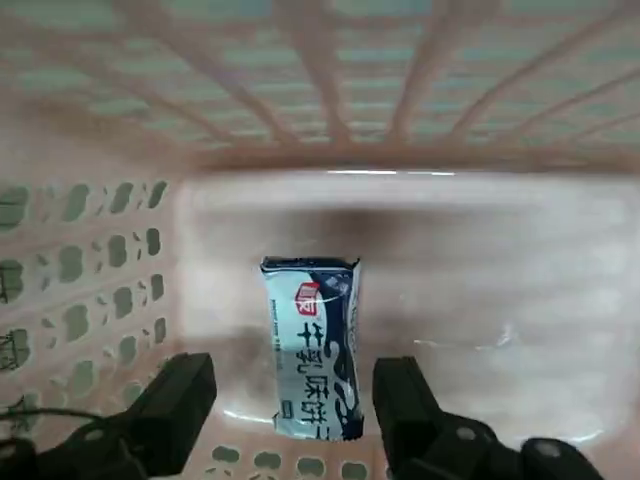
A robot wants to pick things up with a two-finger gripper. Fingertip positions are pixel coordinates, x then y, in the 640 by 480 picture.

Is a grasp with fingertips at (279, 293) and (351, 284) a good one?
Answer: No

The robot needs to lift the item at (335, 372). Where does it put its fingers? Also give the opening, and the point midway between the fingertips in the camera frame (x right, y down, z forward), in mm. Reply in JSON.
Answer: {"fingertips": [[255, 342], [378, 342]], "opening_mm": 63, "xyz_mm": [-3, 50, 198]}

